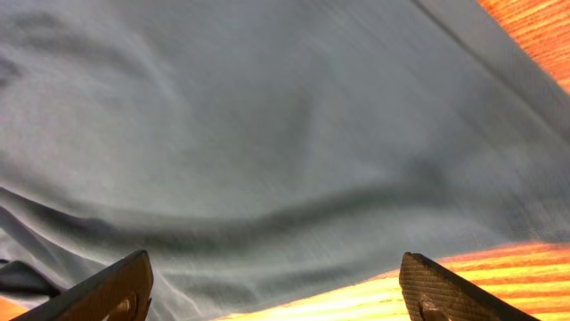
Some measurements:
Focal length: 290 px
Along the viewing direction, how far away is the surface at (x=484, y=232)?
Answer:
approx. 12.6 cm
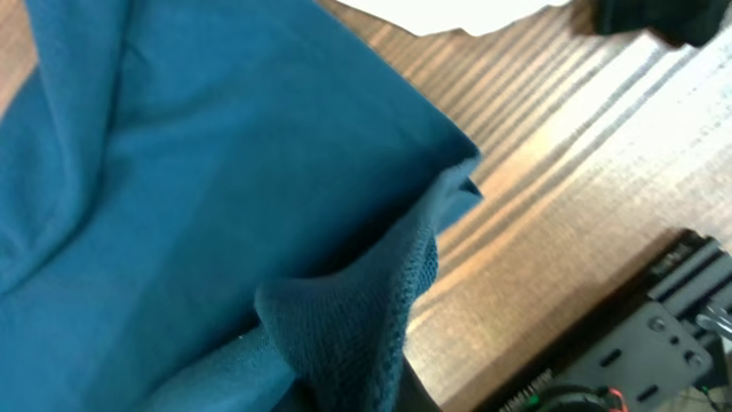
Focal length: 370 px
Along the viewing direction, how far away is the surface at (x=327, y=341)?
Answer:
approx. 8.4 cm
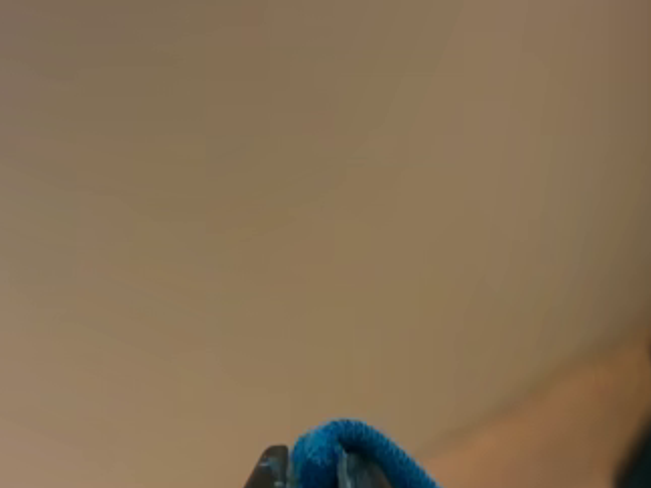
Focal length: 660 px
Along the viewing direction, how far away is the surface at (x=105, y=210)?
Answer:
approx. 49.4 cm
